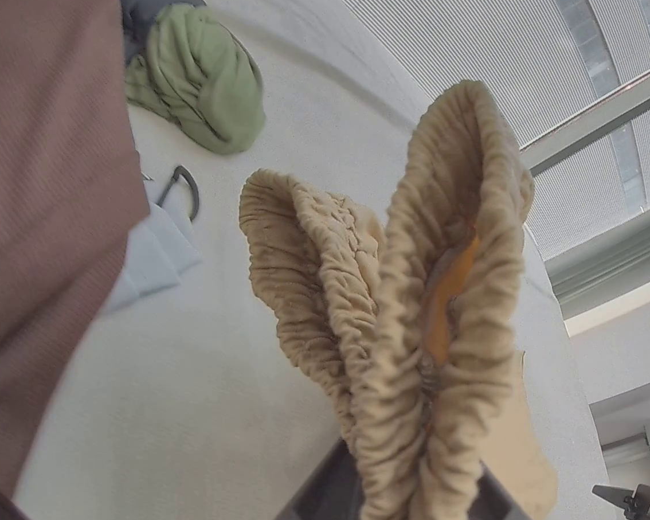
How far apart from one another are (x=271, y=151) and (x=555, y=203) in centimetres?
161.3

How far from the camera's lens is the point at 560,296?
1593 mm

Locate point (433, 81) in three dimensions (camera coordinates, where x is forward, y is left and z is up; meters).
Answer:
(1.057, -0.416, 0.749)

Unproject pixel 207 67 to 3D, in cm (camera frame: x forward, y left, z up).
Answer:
(18.8, 8.9, 13.4)

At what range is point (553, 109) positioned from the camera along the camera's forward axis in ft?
3.290

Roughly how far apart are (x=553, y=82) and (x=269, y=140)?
4.533 ft

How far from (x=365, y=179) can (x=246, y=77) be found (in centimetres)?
17.6

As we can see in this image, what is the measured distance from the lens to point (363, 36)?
0.697 m

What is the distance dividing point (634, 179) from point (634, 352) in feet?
3.572

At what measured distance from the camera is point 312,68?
37.3 cm

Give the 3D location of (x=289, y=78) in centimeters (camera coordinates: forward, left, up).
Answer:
(32.3, 5.0, 21.2)

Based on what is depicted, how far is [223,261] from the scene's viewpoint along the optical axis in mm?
185

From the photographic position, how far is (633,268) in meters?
1.280

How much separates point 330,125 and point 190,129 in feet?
0.604

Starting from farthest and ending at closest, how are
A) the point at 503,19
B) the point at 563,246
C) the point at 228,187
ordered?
the point at 563,246
the point at 503,19
the point at 228,187

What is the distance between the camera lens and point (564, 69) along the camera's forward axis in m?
0.858

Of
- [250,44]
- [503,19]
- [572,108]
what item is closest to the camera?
[250,44]

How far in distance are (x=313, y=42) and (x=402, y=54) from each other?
810 millimetres

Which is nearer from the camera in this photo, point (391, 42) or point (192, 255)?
point (192, 255)

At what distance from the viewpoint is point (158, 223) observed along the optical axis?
158 mm

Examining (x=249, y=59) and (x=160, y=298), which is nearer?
(x=160, y=298)

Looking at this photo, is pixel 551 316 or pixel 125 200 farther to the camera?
pixel 551 316

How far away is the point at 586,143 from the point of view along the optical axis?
956 mm
